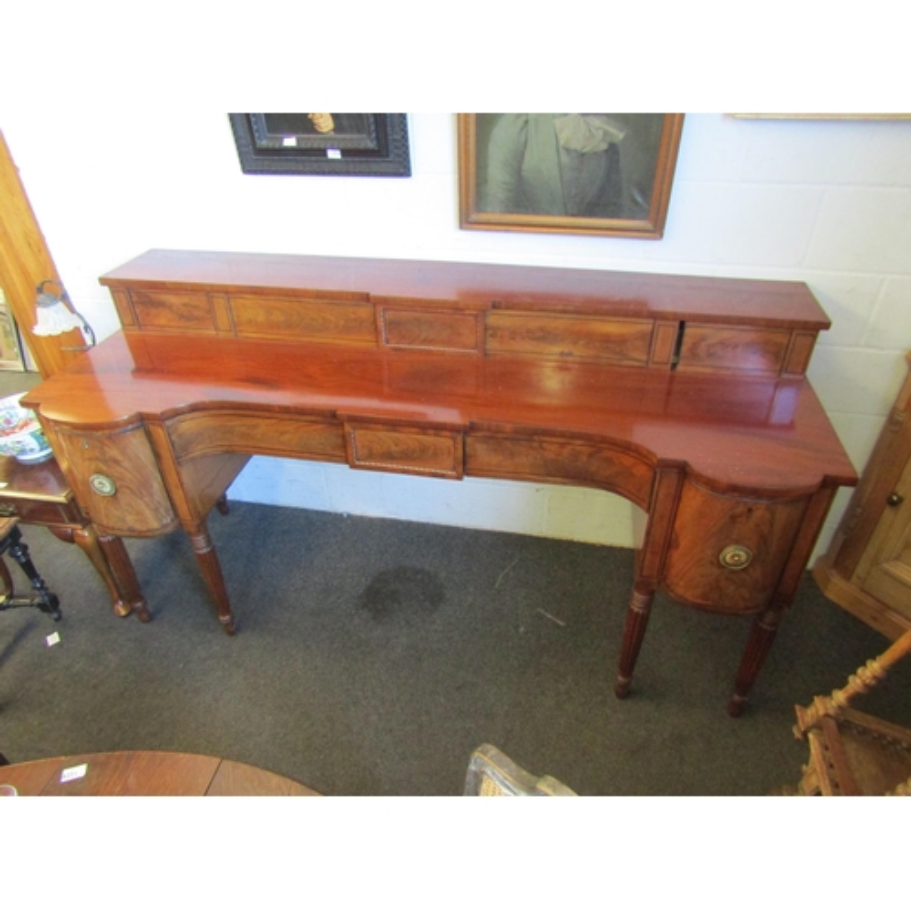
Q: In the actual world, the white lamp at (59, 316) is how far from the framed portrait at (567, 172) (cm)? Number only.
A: 144.2
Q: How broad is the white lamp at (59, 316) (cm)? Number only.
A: 13.3
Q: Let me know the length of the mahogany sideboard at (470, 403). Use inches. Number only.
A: 78.9
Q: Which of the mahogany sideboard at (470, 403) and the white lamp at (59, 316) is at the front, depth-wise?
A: mahogany sideboard
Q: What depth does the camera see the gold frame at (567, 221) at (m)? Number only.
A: 2.025
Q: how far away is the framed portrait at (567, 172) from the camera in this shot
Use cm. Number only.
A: 195.3
